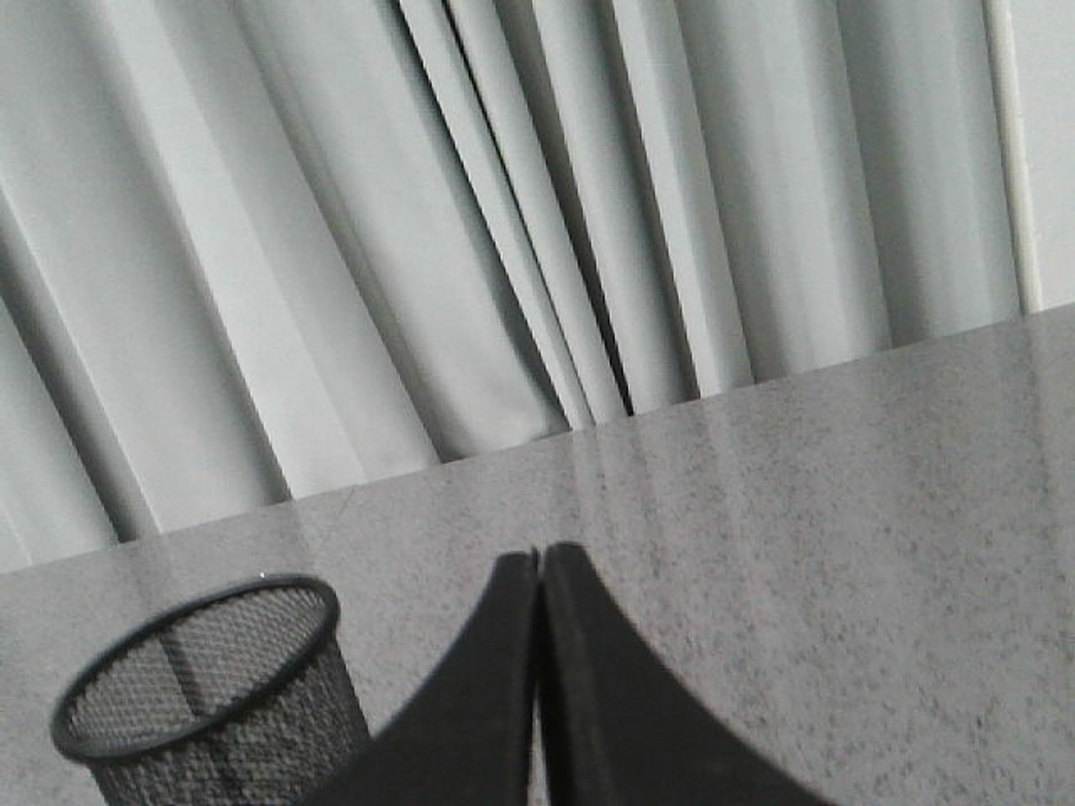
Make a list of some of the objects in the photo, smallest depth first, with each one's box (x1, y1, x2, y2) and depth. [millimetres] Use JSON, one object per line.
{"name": "black mesh pen holder", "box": [52, 576, 368, 806], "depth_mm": 250}
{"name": "white curtain", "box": [0, 0, 1020, 569], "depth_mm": 642}

